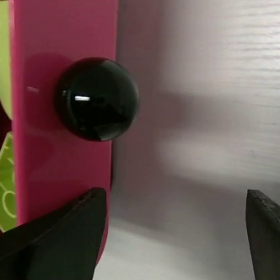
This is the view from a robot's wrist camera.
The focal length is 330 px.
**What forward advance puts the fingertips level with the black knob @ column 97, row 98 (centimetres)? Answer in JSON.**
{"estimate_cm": 1.7}

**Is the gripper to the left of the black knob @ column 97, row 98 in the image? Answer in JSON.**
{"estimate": false}

